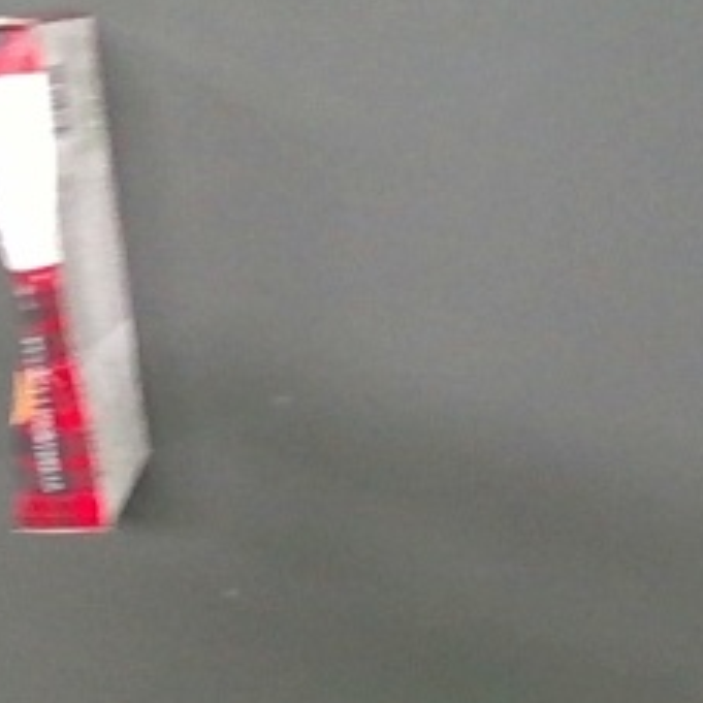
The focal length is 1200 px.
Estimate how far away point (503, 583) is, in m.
0.631
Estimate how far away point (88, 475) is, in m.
0.516
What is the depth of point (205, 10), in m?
0.540
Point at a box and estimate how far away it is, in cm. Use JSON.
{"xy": [20, 78], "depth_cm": 46.1}
